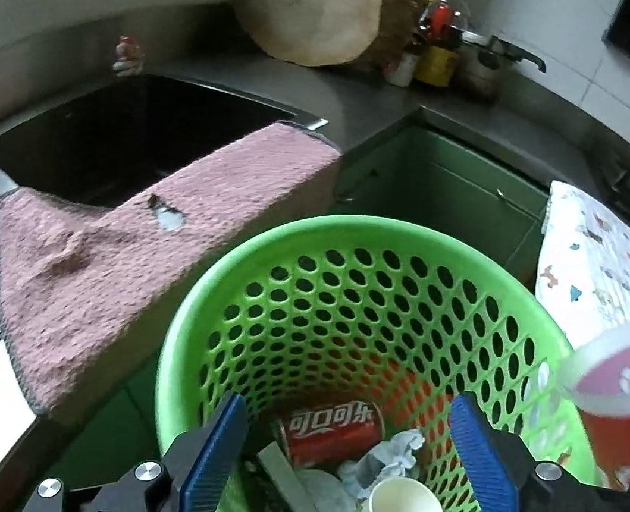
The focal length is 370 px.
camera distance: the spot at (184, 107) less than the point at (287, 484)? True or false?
False
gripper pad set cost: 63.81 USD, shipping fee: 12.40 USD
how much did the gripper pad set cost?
63.81 USD
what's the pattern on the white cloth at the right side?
It's white with small colorful cartoon-like prints scattered over it.
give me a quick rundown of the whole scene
A gripper with two blue-padded fingers is over a green perforated plastic basket holding a red can, crumpled tissue and other discarded bits. Behind it is a dark countertop with a sink, a pink towel draped along the front edge, and green cabinets below. Some bottles and a pot with a black handle sit at the back.
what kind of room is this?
a kitchen
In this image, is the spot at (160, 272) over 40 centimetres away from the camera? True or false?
False
